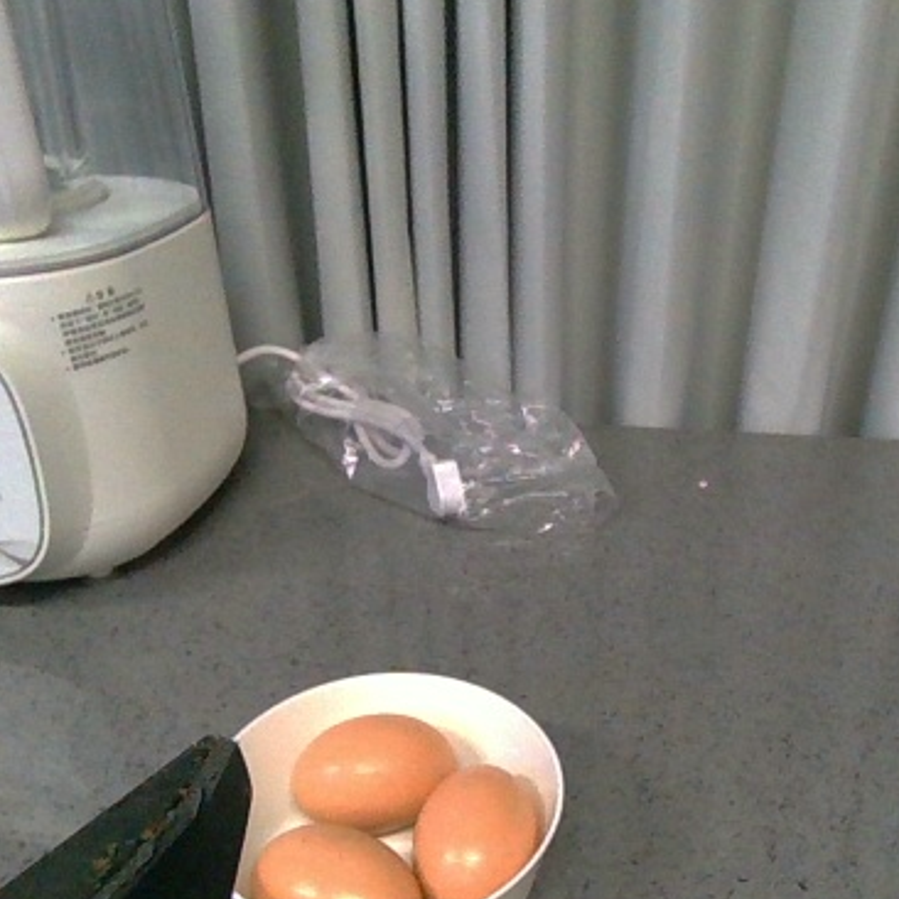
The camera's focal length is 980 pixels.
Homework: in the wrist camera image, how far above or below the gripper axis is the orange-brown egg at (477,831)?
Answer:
Down: 16.4 centimeters.
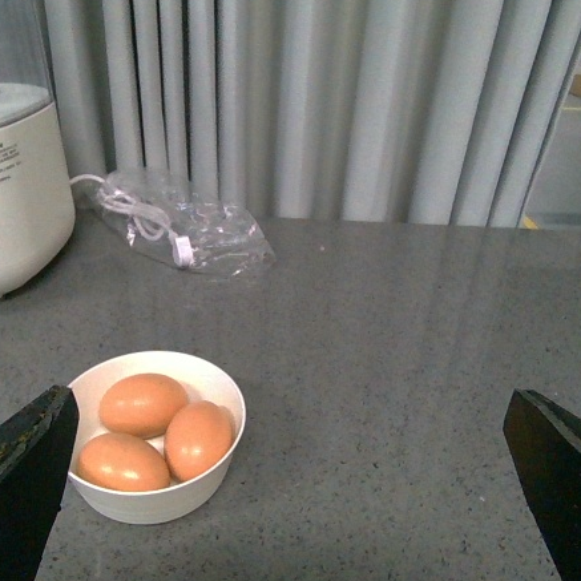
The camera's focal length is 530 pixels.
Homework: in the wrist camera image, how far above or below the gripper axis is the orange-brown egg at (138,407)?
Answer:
Down: 17.1 centimeters.
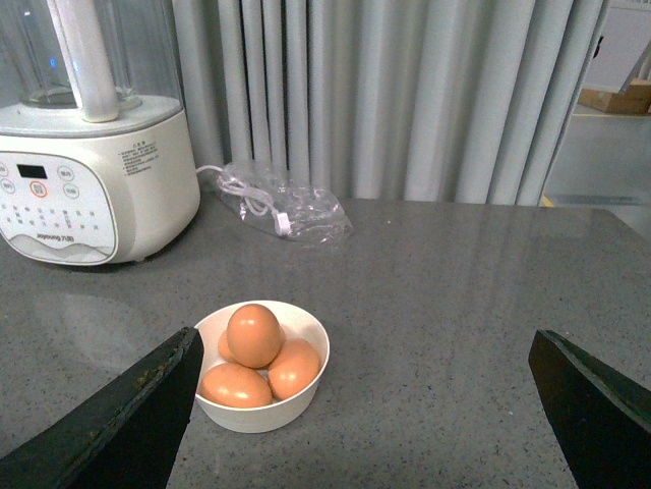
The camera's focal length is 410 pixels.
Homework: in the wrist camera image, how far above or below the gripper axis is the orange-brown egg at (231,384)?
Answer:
Down: 16.8 centimeters.
